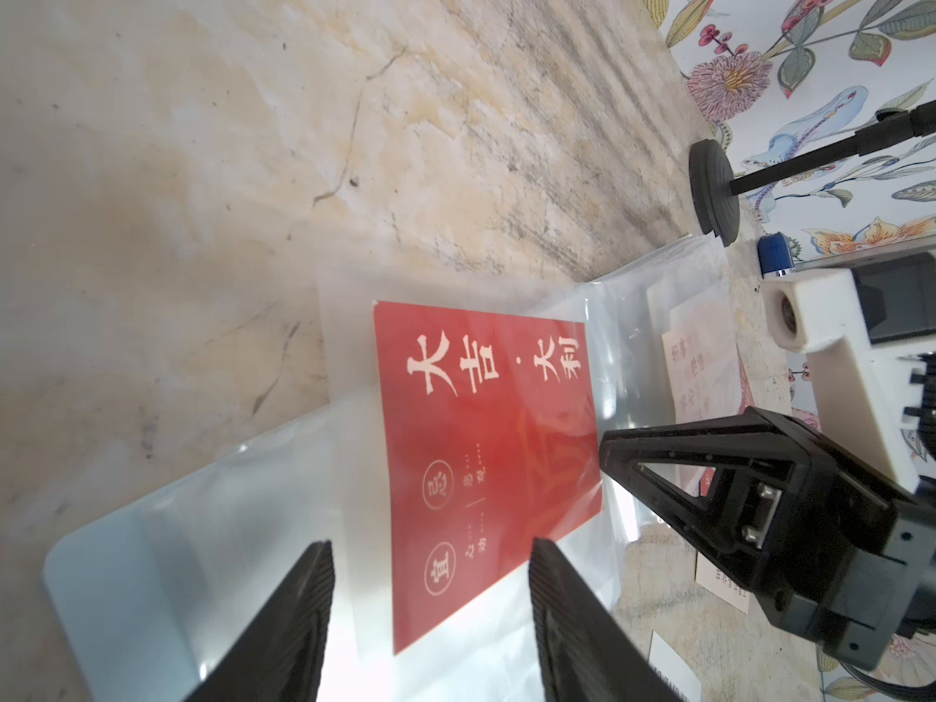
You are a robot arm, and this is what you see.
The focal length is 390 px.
- left or right of the gripper, the red-and-white card near [488, 410]?
- Right.
- Along the gripper's pointing direction, would the red-and-white card near [488, 410] lie beyond a 0.05 m advance?
- Yes.
